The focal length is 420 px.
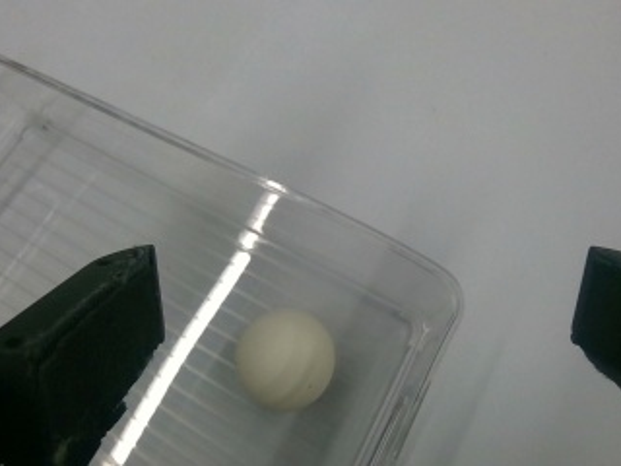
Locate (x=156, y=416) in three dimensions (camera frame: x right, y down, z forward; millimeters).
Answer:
(-73, 87, 202)

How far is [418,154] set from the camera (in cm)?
22.7

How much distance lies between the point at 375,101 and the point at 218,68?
3.90 inches

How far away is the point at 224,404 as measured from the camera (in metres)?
0.200

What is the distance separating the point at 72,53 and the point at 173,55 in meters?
0.069

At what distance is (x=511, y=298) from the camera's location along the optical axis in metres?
0.199

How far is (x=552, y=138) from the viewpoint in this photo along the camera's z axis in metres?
0.220

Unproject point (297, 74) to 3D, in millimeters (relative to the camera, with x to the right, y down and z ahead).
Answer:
(-7, -94, 252)

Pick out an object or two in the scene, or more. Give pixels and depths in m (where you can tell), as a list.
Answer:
- white ball (286, 358): 0.188 m
- clear plastic box (346, 232)

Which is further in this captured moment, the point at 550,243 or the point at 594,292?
the point at 550,243

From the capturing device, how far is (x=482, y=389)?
18.9cm

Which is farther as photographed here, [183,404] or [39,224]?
[39,224]

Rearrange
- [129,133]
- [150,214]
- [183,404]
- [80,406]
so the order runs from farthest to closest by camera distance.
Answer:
[129,133], [150,214], [183,404], [80,406]

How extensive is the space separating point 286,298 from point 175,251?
6.4 centimetres

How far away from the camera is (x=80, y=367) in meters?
0.064

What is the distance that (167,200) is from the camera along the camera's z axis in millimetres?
235

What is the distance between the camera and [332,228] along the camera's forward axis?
220 millimetres

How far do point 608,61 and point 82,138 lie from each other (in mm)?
308
